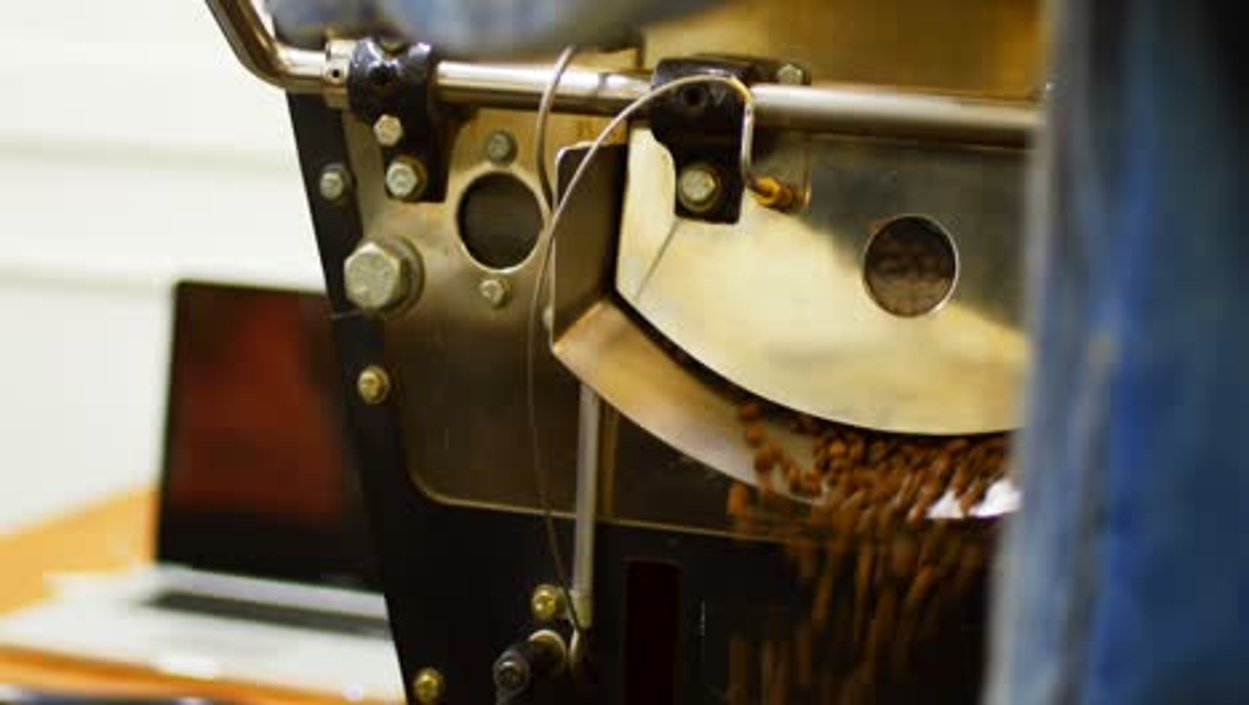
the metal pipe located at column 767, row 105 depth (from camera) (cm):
120.5
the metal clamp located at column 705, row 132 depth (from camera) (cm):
121.6
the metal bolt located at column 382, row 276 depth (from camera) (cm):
131.4
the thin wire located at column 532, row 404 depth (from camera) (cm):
131.6
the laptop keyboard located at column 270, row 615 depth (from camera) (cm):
200.8
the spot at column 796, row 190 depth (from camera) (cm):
122.7
